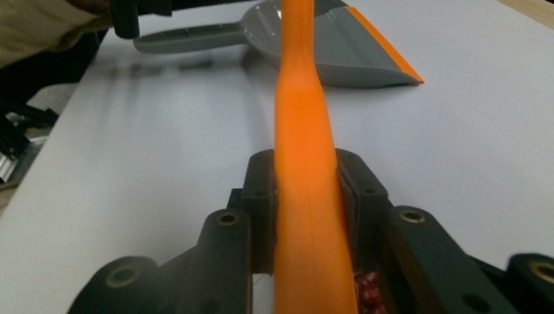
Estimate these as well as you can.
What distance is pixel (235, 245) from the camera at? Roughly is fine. The z-distance from the camera to pixel (235, 245) is 61mm.
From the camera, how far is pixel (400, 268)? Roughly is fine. The z-distance from the camera to pixel (400, 268) is 63mm.
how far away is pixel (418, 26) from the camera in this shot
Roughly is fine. Relative to the camera, pixel (418, 26) sits at a depth of 325mm.
